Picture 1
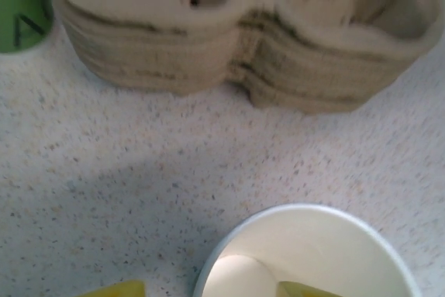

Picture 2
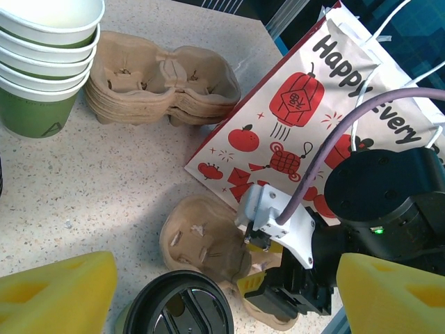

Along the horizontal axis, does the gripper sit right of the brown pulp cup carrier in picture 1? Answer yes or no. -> No
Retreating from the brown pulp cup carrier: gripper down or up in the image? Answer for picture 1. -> Down
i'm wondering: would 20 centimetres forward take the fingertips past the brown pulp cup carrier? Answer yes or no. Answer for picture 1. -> Yes
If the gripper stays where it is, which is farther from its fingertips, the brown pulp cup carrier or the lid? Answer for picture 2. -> The brown pulp cup carrier
